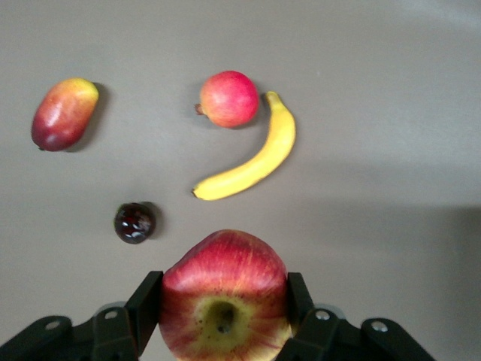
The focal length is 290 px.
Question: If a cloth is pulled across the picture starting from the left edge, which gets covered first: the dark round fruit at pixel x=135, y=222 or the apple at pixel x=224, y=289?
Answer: the dark round fruit

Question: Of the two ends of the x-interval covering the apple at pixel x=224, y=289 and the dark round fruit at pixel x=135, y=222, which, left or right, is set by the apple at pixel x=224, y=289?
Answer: right

